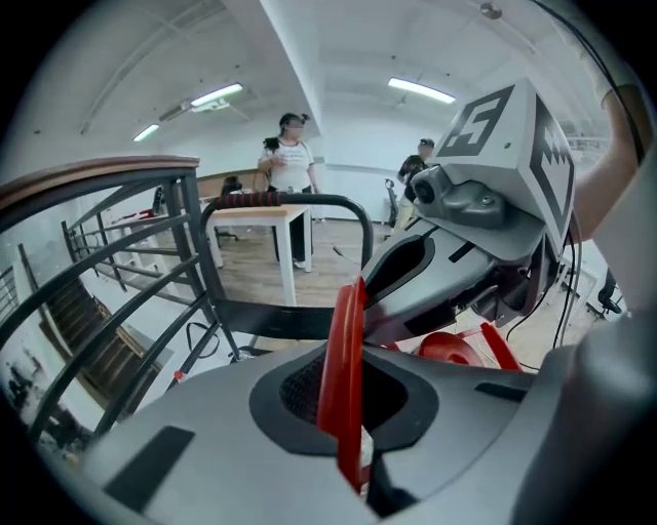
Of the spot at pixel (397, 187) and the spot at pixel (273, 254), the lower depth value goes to the spot at pixel (273, 254).
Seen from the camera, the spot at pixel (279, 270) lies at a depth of 1.68 metres.
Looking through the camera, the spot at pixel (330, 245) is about 2.43 metres away.
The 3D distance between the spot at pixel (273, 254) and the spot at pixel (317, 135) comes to 3.06 metres.
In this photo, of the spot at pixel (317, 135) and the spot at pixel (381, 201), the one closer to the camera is the spot at pixel (317, 135).
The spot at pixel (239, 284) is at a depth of 1.42 metres.
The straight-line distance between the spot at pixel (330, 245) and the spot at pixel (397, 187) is 2.68 metres.
